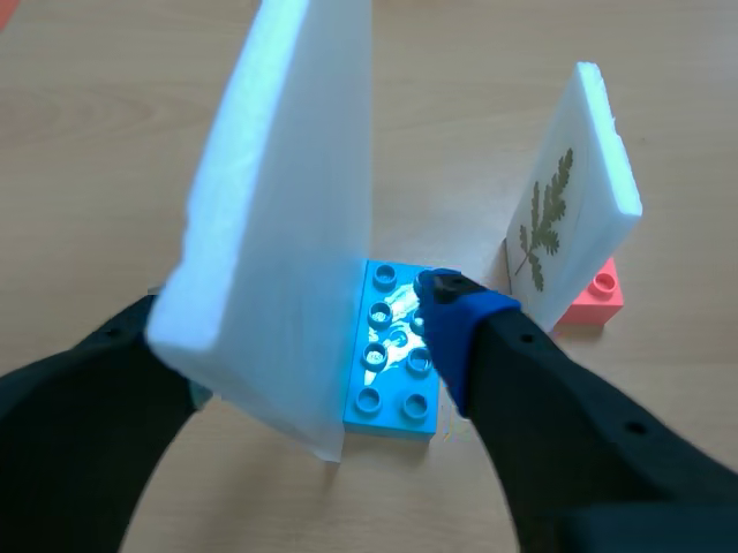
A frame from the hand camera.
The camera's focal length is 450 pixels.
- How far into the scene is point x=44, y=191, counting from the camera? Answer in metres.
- 0.230 m
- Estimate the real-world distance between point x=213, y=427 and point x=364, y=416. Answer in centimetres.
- 6.2 cm
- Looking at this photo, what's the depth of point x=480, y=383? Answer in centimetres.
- 11.3 cm
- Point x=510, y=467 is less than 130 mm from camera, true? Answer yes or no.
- yes
